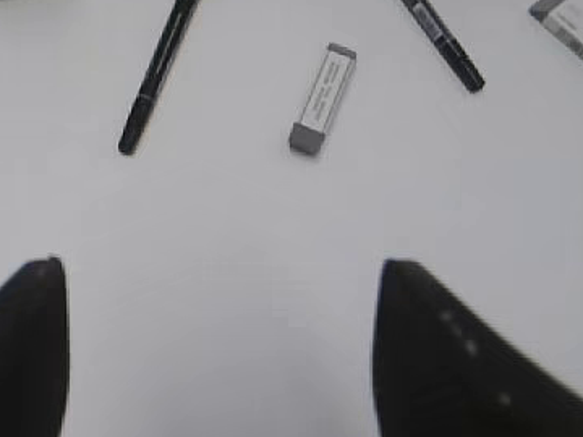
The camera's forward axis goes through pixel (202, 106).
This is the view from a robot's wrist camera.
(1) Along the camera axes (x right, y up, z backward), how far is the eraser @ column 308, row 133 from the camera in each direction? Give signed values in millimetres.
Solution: [49, -14, -371]
